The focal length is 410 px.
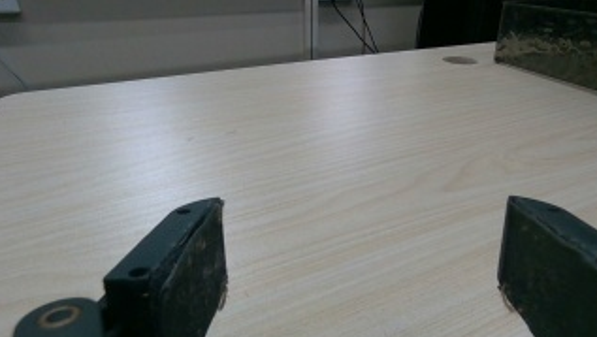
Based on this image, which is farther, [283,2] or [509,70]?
[283,2]

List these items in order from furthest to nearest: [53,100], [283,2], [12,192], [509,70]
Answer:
1. [283,2]
2. [509,70]
3. [53,100]
4. [12,192]

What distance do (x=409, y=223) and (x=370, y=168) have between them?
0.067 metres

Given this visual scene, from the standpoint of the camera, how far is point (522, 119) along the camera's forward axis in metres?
0.368

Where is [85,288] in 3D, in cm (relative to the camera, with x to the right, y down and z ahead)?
(-9.4, 5.4, 18.7)

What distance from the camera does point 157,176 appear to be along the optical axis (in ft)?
0.912

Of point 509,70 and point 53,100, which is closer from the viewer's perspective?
point 53,100

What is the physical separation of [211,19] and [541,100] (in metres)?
1.321

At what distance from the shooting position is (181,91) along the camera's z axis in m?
0.430

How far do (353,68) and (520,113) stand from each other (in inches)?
8.36

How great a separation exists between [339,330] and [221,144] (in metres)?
0.194

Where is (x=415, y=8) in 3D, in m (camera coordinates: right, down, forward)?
(0.527, -0.718, 1.836)

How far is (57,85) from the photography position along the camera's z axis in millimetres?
1420

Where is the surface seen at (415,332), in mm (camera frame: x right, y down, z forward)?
(48, 67, 161)

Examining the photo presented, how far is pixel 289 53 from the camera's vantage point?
1699mm

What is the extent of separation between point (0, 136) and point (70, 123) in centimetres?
4.8

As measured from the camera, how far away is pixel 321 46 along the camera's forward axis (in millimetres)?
1744

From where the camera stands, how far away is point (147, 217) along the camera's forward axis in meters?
0.236

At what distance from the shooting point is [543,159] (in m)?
0.298

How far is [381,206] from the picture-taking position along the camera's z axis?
0.799 ft

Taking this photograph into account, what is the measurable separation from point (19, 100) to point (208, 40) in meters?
1.208

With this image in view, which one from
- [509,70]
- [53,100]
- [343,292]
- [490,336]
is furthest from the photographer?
[509,70]

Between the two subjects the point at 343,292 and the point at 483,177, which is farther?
the point at 483,177
